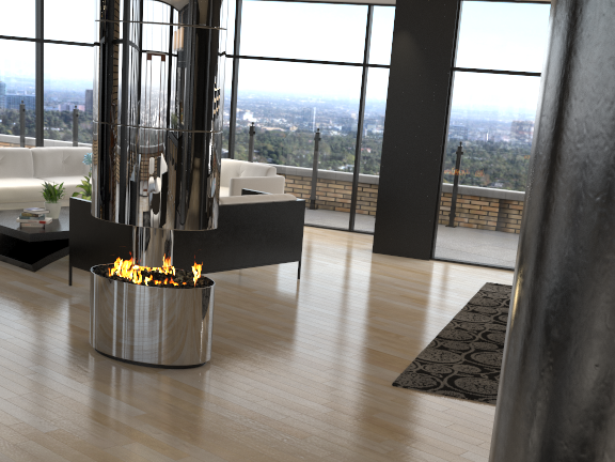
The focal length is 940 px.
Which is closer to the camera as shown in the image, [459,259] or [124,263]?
[124,263]

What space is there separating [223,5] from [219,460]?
8.78ft

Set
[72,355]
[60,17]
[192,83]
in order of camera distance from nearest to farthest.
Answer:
1. [192,83]
2. [72,355]
3. [60,17]

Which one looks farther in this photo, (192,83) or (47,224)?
(47,224)

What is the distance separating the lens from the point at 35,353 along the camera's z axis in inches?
237

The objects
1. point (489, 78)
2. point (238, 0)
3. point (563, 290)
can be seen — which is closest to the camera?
point (563, 290)

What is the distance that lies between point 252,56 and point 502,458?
11376mm

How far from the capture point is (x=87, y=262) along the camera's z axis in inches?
305

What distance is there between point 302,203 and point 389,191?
1936 mm

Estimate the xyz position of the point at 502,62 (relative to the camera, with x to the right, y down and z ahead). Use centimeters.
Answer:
(201, -172, 1002)

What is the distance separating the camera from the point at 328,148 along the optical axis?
12.0 m

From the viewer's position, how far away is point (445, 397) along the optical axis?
577cm

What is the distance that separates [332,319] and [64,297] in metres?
2.16

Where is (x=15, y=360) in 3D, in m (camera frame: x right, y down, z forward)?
(-1.83, 0.81, 5.84)

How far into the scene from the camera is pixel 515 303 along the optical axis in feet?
3.67

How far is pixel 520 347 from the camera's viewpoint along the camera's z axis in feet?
3.56

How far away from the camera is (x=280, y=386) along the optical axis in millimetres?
5731

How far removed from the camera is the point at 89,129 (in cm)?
1173

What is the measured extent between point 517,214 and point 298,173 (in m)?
3.18

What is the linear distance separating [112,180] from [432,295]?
3.78 meters

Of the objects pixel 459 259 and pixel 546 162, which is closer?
pixel 546 162

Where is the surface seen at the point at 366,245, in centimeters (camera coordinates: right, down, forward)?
(69, 18, 1110)

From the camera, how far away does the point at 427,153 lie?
10.3 m
